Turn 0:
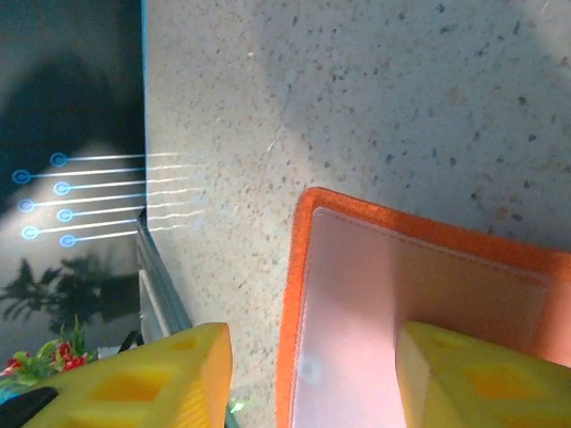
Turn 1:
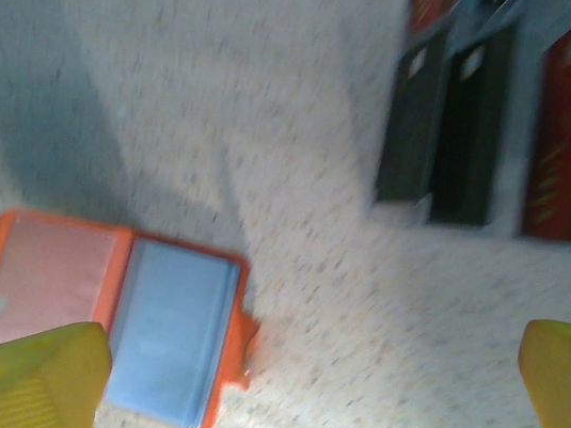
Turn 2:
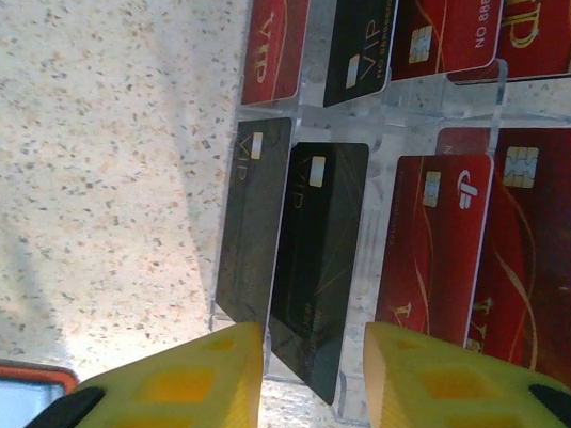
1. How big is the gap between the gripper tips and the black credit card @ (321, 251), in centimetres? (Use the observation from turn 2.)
About 5.3 cm
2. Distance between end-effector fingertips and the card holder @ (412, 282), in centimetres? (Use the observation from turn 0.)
About 2.6 cm
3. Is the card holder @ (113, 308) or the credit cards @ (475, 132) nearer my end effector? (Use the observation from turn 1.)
The credit cards
